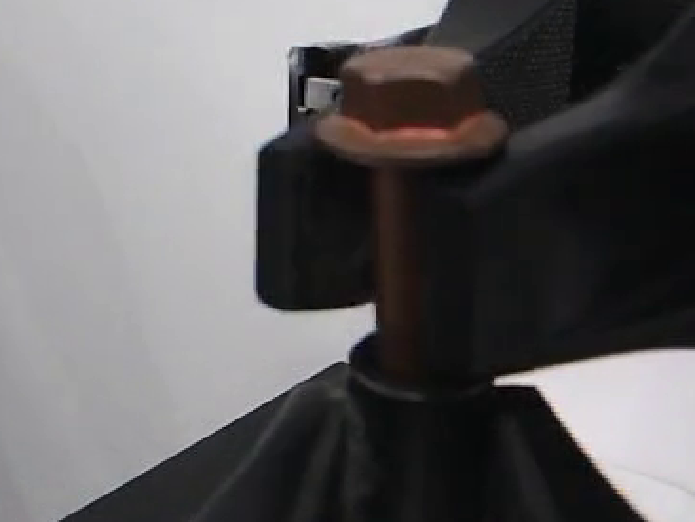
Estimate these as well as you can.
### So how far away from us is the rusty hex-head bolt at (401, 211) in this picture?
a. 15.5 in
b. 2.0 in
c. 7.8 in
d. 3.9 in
d

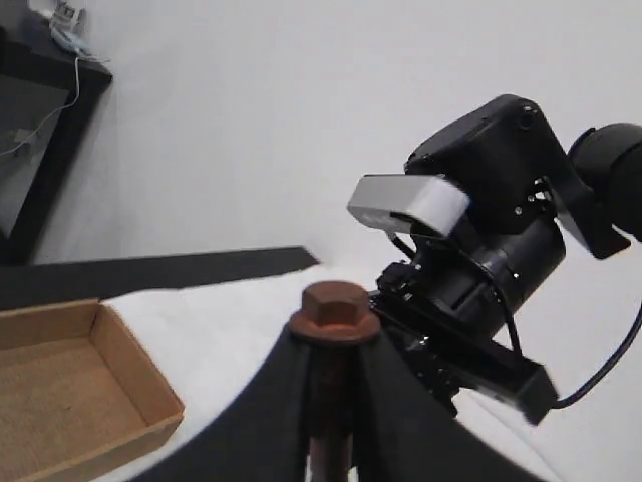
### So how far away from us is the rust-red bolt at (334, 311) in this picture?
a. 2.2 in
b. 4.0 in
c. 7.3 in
b

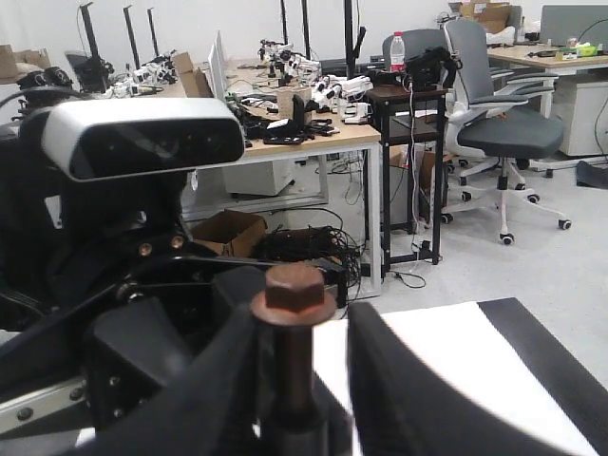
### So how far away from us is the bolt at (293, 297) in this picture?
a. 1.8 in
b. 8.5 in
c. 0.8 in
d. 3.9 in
d

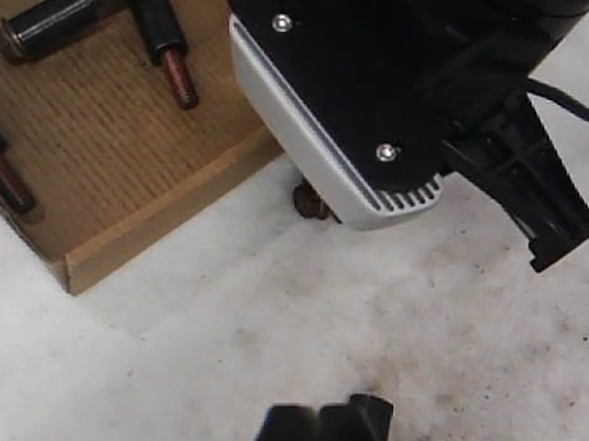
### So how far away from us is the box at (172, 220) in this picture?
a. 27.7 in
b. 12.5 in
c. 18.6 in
b

